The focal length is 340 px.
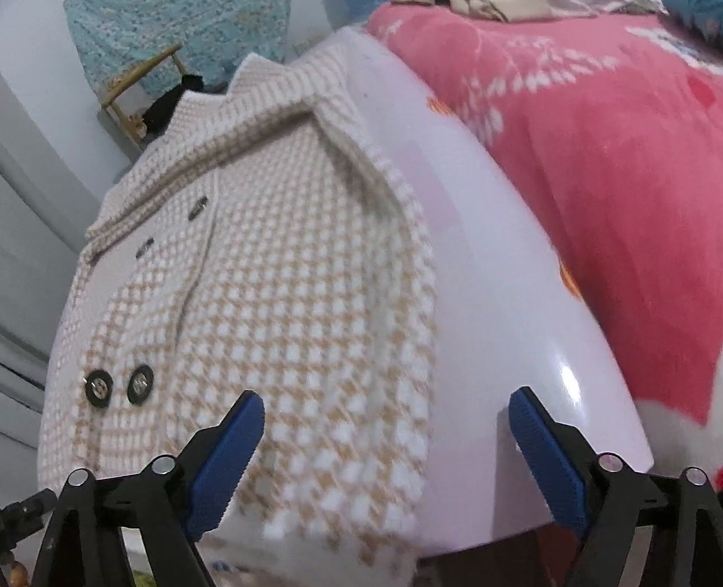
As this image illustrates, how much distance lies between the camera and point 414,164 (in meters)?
0.220

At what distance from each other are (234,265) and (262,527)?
173 millimetres

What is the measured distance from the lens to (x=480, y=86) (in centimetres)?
26.1

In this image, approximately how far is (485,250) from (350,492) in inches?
5.27

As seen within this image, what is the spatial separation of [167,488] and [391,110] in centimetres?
31.4

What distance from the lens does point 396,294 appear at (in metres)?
0.152

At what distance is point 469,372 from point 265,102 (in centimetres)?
39.8

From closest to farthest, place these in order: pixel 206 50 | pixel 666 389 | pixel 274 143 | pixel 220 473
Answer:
pixel 220 473, pixel 666 389, pixel 274 143, pixel 206 50

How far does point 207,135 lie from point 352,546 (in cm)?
45.1

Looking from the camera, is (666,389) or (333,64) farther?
(333,64)

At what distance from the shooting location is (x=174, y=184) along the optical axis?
35.7 centimetres

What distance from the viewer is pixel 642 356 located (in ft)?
0.373

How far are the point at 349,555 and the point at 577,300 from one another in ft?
0.494

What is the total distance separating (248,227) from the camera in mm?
260

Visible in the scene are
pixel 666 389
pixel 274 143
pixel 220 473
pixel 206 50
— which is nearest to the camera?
pixel 220 473

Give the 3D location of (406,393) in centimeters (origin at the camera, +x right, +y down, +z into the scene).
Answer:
(1.6, 3.7, 12.2)

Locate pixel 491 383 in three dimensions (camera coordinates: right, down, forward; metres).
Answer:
(0.055, 0.038, 0.133)

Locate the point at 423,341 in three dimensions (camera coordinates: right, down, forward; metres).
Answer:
(0.025, 0.019, 0.134)

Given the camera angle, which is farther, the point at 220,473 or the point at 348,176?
the point at 348,176

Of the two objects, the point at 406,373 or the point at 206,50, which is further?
the point at 206,50

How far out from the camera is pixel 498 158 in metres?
0.226

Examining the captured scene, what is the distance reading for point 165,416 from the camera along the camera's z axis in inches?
6.45

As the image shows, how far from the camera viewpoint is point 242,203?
0.283 meters
